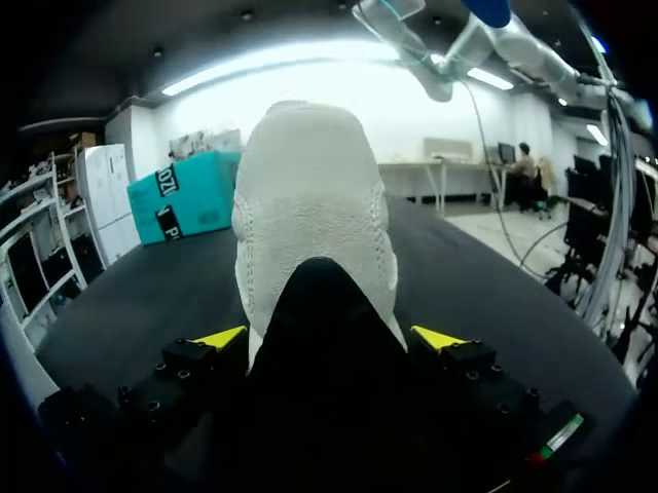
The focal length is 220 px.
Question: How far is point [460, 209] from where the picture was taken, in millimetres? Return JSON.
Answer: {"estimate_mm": 3005}

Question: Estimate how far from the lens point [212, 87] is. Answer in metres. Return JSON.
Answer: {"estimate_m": 2.236}

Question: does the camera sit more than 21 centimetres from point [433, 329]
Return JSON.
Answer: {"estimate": false}

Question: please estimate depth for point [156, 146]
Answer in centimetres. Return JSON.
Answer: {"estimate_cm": 243.8}

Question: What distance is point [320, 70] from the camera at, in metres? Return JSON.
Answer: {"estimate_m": 2.325}

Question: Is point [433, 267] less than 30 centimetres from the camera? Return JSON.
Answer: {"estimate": true}

